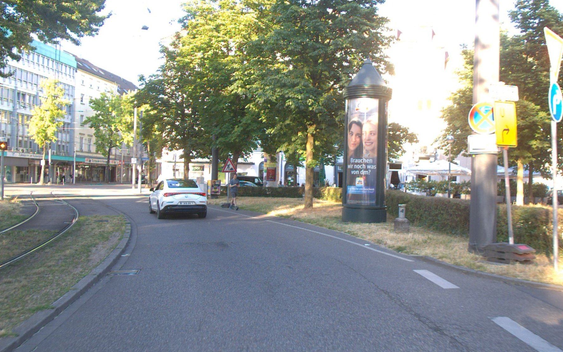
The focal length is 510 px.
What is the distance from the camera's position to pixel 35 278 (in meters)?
7.75

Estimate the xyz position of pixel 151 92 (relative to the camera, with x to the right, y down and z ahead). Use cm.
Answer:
(-919, -564, 3613)

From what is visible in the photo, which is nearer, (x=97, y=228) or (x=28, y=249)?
(x=28, y=249)

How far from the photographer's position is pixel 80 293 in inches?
265

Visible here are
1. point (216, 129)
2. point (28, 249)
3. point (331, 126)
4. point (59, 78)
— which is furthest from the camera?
point (59, 78)

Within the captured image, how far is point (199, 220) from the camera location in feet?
61.8

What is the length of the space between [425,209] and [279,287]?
28.2 feet

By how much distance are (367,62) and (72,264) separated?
39.3ft

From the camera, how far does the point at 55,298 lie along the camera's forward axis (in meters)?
6.37

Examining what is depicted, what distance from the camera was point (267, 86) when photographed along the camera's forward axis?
2001 centimetres

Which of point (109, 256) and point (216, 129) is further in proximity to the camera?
point (216, 129)

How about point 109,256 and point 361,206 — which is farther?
point 361,206

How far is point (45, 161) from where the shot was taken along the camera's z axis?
68606mm

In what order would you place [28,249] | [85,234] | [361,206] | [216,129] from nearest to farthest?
1. [28,249]
2. [85,234]
3. [361,206]
4. [216,129]

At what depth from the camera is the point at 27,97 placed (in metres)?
75.0

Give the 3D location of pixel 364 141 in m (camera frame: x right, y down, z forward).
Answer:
(2.77, -1.10, 16.83)

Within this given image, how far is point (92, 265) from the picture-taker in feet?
29.4

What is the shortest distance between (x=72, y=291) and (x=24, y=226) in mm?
9592

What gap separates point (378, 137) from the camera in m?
16.8

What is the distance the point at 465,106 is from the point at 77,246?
18098 mm

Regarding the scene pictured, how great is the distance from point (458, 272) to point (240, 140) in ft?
70.6

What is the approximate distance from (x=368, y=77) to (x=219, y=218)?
7.60 metres

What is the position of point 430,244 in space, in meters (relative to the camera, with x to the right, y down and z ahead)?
(3.23, 1.42, 10.90)
